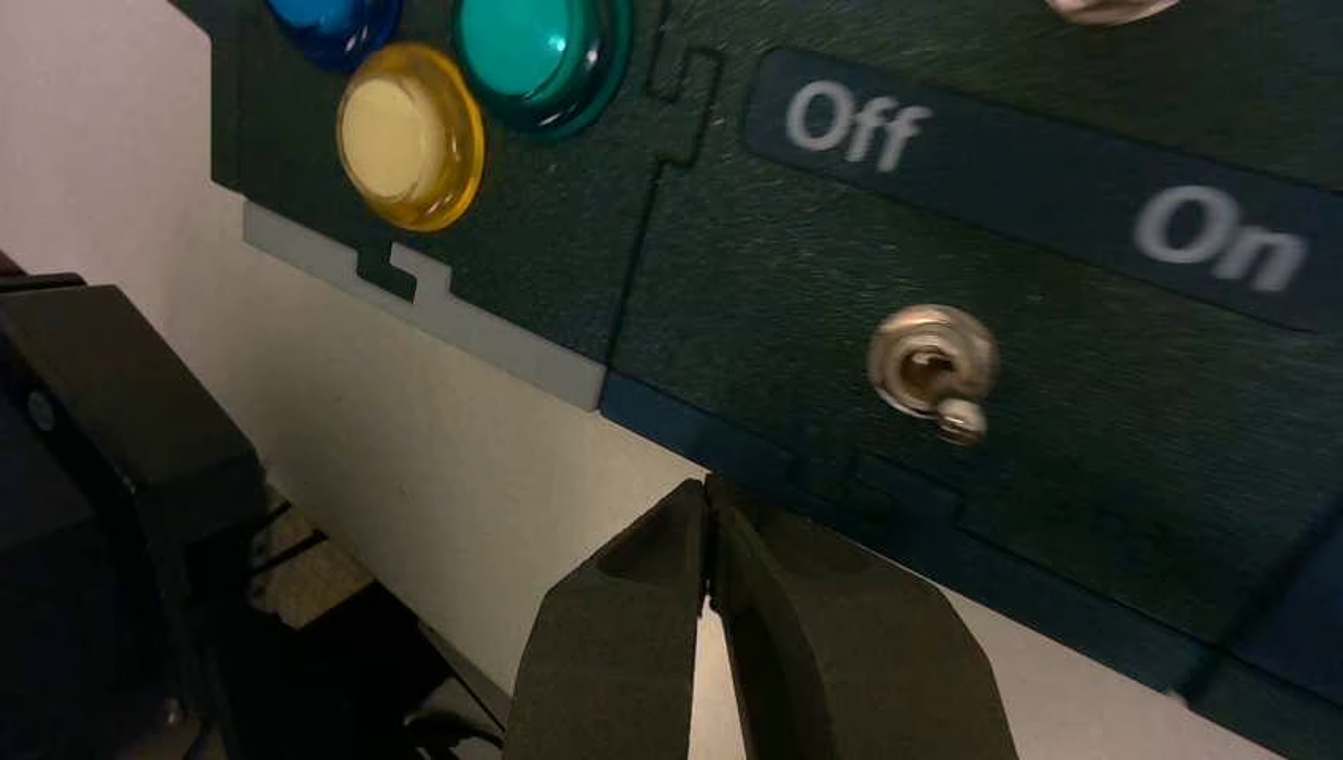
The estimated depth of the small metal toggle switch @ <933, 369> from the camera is 96mm.
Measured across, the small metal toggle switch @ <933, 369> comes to 17mm.
